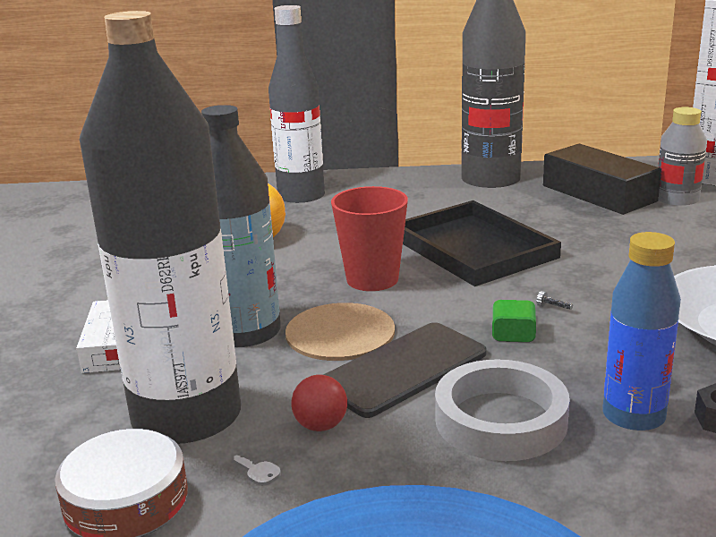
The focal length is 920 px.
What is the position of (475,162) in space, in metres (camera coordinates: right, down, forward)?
(0.147, -0.133, 1.148)

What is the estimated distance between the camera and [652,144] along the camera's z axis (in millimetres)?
2393

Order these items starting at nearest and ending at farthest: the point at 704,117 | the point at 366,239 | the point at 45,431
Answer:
the point at 45,431 → the point at 366,239 → the point at 704,117

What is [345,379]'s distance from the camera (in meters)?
0.752

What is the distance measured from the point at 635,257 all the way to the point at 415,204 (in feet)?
1.615

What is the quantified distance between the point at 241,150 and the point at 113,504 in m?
0.315

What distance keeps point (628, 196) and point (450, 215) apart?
20.5 cm

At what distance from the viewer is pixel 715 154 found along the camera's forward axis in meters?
1.112

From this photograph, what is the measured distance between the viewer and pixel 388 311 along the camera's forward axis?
2.858ft

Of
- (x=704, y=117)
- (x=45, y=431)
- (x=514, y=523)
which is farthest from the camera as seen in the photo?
(x=704, y=117)

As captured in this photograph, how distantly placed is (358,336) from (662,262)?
0.290 meters

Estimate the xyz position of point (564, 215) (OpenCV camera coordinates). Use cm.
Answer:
(23.9, -6.2, 106.5)

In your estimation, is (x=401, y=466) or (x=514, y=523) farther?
(x=401, y=466)

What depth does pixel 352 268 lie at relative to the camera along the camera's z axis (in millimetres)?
905

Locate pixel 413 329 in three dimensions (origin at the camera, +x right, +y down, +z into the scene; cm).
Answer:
(5.0, 5.6, 83.8)

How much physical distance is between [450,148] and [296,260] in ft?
4.834

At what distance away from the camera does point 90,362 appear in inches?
31.08

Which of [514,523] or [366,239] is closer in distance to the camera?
[514,523]

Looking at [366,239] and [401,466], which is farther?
[366,239]

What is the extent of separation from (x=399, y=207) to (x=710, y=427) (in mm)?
345

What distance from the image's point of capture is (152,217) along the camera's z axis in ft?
2.022

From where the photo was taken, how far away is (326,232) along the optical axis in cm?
104.9

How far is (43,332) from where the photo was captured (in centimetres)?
86.3
